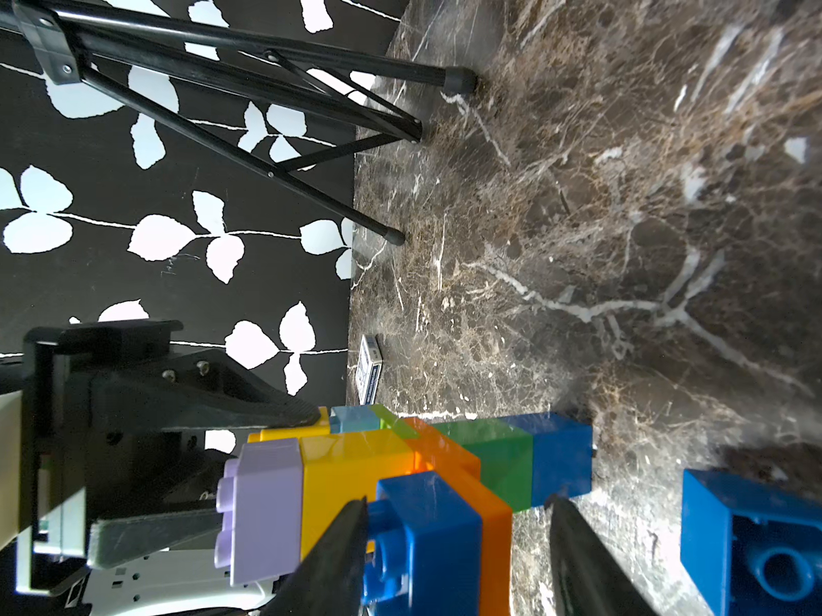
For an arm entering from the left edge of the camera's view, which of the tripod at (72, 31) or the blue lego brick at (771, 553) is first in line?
the tripod
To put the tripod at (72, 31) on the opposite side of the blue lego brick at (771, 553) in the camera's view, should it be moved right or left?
right
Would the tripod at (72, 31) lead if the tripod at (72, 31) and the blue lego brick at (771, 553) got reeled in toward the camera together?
no
